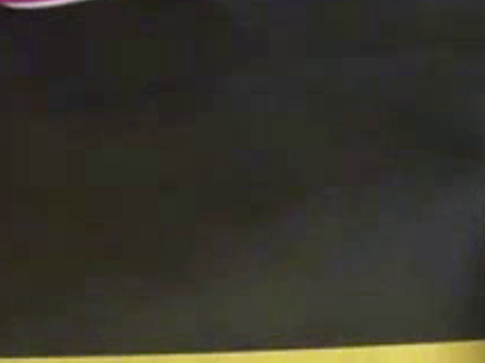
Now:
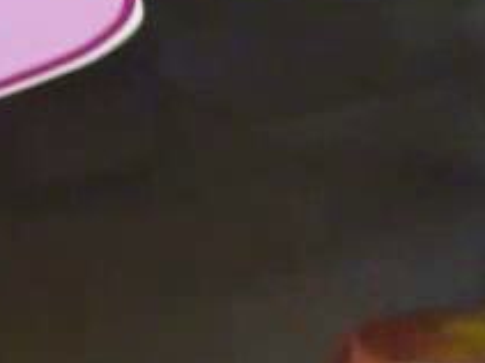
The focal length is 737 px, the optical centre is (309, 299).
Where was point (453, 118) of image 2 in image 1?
[462, 82]
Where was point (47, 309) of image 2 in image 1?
[67, 210]
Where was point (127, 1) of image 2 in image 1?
out of view
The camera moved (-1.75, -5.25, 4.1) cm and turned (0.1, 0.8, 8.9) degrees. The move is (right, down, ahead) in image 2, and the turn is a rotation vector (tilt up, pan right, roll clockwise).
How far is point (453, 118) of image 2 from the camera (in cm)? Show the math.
Match in image 1: (462, 82)
Lens distortion: too large to triangulate
Depth ≈ 40.9 cm
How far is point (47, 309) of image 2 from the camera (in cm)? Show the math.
Match in image 1: (67, 210)
Lens distortion: too large to triangulate
Depth ≈ 48.6 cm
